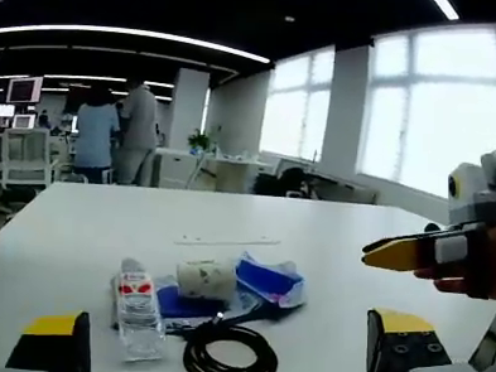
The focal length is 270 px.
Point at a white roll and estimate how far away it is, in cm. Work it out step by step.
Position in the image: (208, 279)
Endpoints: (177, 276), (235, 282)
Size in pixels = sqrt((235 - 177)^2 + (282 - 276)^2) = 58 px
True size: about 8.4 cm
Distance from the camera = focal length * true size / size in pixels = 270 * 8.4 / 58 = 39.1 cm
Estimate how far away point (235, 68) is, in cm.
545.7
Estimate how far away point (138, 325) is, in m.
0.292
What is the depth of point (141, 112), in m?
2.575
